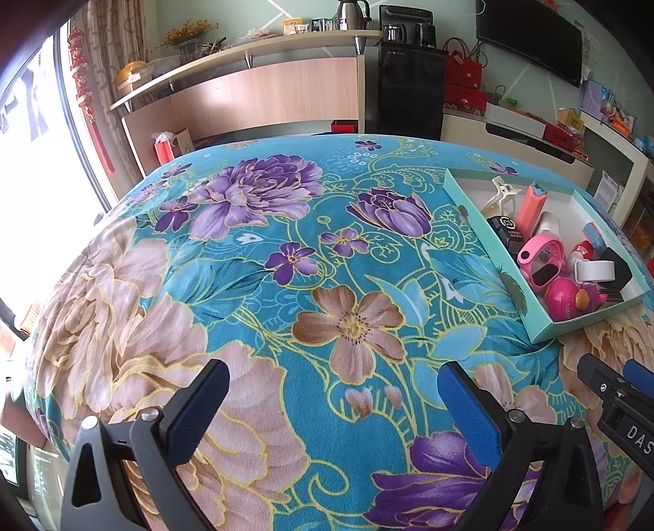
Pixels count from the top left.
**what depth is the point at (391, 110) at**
98.9cm

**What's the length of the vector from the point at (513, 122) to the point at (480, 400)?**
163.1cm

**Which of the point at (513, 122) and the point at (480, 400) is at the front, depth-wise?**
The point at (480, 400)

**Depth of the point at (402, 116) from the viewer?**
100.5cm

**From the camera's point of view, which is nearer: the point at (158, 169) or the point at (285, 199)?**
The point at (285, 199)

